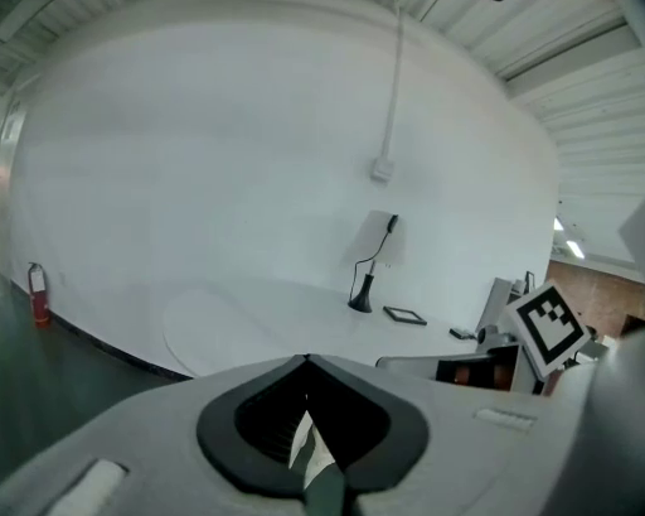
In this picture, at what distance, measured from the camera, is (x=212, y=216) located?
0.74m

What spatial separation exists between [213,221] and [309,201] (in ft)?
1.40

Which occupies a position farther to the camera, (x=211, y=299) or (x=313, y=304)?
(x=313, y=304)

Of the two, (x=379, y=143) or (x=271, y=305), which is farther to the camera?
(x=379, y=143)

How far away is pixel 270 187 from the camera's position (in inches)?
29.92

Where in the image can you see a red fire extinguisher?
(39, 295)

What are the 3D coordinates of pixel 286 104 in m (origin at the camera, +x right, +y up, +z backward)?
(-0.150, 0.690, -0.709)

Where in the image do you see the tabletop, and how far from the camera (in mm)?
[262, 314], 483 mm

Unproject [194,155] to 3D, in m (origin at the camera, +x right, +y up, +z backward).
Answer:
(-0.557, 0.458, -0.680)

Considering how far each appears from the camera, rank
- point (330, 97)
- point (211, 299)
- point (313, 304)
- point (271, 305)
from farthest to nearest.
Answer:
point (330, 97)
point (313, 304)
point (271, 305)
point (211, 299)

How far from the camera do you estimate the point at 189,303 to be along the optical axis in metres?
0.42

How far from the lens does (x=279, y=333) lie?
16.55 inches

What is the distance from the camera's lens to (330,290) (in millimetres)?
865

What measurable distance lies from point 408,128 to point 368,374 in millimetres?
1092

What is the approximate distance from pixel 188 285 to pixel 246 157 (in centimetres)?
64.1

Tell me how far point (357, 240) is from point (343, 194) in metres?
0.25

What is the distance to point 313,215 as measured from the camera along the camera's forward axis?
2.647ft

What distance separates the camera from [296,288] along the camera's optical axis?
0.78 meters

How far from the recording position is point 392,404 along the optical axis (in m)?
0.06
